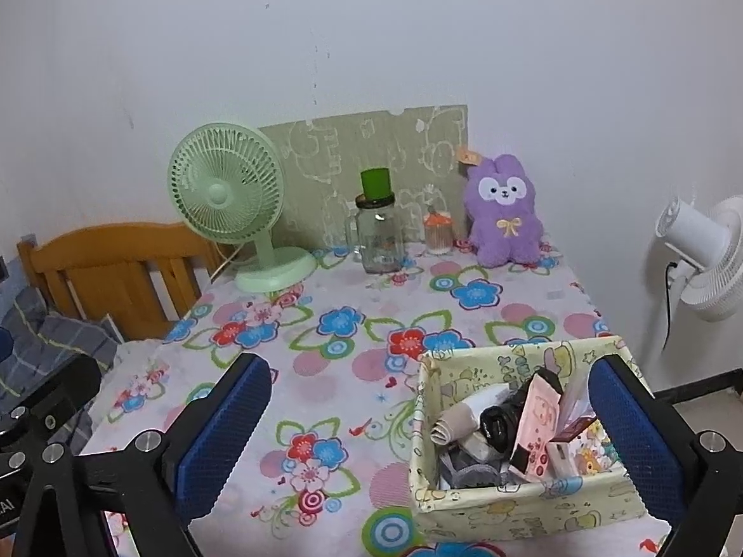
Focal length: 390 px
Question: If the picture were gradually cropped from its left side, which of the green desk fan located at [230, 200] or the purple plush rabbit would survive longer?
Answer: the purple plush rabbit

Question: Viewed in portrait after a clockwise quarter-turn, does the green desk fan located at [230, 200] lie toward the bottom or top?
Answer: top

Question: If a laser pointer's dot moved from the white fan located at [718, 257] to the green lid on a screen displaying this picture, would it travel right or left?
Answer: left

Question: If this photo were mirrored by mistake, on which side of the purple plush rabbit would the white fan located at [718, 257] appear, right or left?
Answer: left

